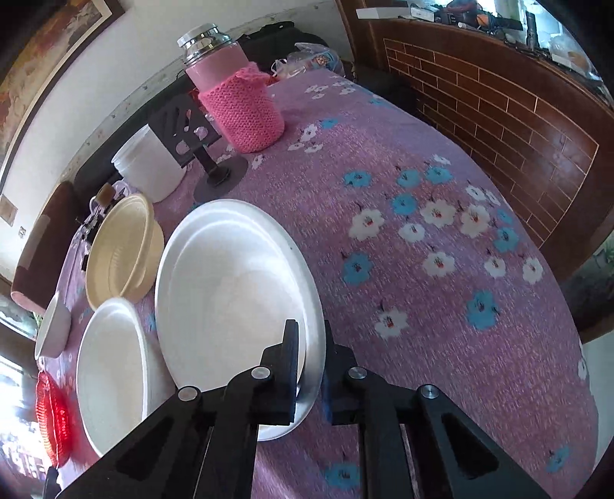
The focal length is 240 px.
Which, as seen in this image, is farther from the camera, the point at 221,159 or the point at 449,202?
the point at 221,159

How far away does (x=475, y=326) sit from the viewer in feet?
0.369

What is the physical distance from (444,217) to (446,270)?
42mm

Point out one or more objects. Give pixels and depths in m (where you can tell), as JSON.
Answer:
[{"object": "white bowl", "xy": [111, 369]}, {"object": "purple flowered tablecloth", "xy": [422, 307], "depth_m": 0.132}, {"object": "cream bowl", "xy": [115, 253], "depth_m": 0.242}, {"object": "pink knit-covered flask", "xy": [238, 104], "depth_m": 0.208}, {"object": "black stand", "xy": [184, 127], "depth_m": 0.211}, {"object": "white plate", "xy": [230, 276], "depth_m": 0.164}]

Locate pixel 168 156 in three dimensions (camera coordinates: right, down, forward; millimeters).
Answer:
(-199, -160, 280)

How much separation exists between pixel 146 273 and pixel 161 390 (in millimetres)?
111

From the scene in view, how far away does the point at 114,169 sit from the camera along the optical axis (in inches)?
40.64

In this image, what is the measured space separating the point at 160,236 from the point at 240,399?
229 millimetres

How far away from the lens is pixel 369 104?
0.237 meters

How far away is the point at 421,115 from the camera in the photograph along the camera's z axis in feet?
2.500

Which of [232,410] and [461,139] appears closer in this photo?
[232,410]

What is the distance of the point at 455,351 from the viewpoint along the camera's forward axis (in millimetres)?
114

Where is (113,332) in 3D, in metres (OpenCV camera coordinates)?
(-0.185, 0.066, 0.166)

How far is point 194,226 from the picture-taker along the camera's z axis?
14.3 centimetres

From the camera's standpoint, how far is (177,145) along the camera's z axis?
21.7cm

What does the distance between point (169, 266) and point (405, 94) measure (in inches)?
40.95

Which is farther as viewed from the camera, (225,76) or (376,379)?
(225,76)

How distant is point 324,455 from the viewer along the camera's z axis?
0.358ft
